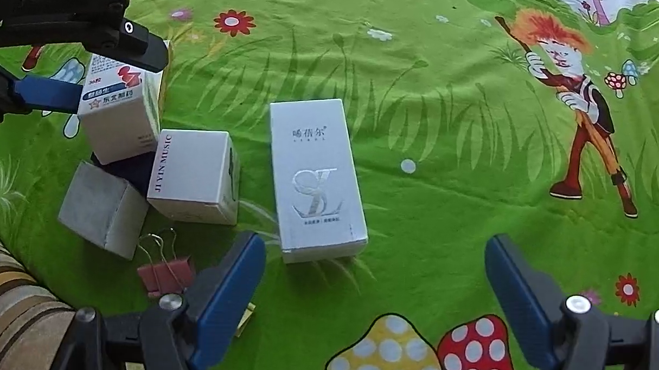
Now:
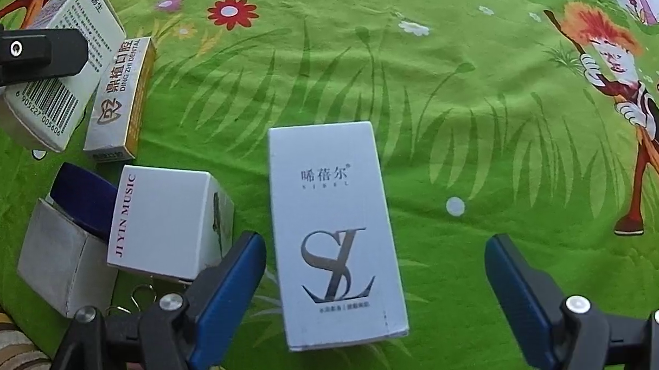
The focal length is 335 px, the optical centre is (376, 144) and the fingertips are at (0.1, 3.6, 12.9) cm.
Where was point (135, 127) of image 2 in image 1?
[161, 108]
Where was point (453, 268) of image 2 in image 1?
[407, 212]
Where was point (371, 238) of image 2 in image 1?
[341, 176]
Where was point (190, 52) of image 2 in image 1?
[202, 53]
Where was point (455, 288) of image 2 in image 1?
[408, 227]
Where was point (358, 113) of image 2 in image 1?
[334, 97]
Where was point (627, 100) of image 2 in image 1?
[569, 90]
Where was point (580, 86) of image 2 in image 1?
[522, 78]
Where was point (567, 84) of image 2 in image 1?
[510, 76]
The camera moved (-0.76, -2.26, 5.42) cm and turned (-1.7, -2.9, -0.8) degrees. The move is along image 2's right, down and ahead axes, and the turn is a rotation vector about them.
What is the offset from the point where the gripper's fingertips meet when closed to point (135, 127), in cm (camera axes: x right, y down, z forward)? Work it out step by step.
In image 1: (161, 108)
Lens distortion: too large to triangulate
Depth ~ 14.7 cm
Right of the camera ~ -13.0 cm
Down from the camera ~ -0.9 cm
From the fingertips = (right, down, depth) - fingertips = (-13.0, -0.9, 14.7) - (0.1, 3.6, 12.9) = (-13.1, -4.5, 1.8) cm
Between the fingers? no
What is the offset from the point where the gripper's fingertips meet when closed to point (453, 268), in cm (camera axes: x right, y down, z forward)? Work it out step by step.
In image 1: (407, 212)
Lens distortion: too large to triangulate
Depth ~ 14.6 cm
Right of the camera ~ 3.6 cm
Down from the camera ~ 5.9 cm
From the fingertips = (right, down, depth) - fingertips = (3.6, 5.9, 14.6) - (0.1, 3.6, 12.9) = (3.5, 2.3, 1.7) cm
Between the fingers? no
